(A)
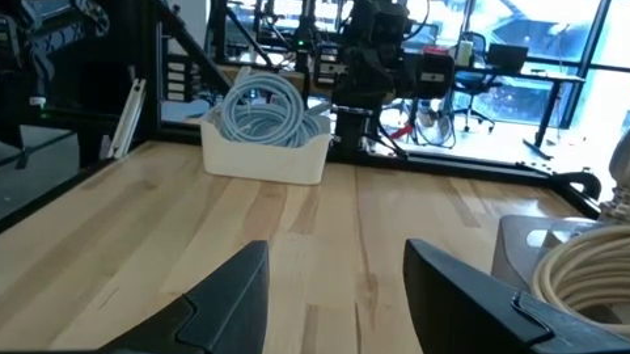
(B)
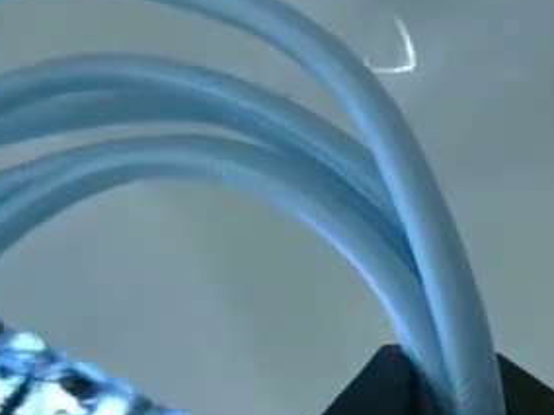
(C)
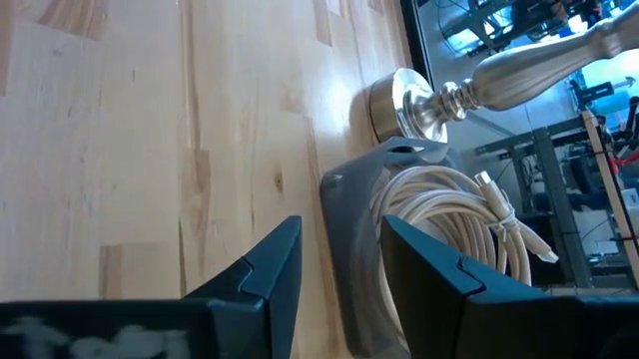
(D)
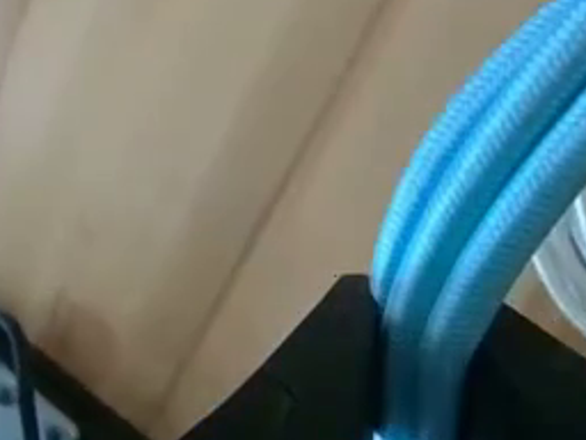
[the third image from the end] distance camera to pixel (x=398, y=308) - 0.3 ft
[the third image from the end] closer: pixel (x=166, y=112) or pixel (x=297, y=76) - pixel (x=166, y=112)
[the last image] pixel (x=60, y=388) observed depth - 1.1 ft
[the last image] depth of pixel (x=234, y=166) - 1.0 ft
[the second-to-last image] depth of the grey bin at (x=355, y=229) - 0.9 ft
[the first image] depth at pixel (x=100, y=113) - 2.6 ft
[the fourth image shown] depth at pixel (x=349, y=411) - 0.2 ft
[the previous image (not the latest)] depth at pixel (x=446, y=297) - 0.2 ft
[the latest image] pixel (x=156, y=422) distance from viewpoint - 1.1 ft
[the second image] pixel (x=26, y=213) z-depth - 0.5 ft
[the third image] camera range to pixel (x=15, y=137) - 0.5 ft
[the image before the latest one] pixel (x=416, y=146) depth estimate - 1.0 ft
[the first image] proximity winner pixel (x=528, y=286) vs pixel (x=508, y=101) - pixel (x=528, y=286)
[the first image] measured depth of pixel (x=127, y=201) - 1.7 ft
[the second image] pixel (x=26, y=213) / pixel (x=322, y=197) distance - 0.2 ft
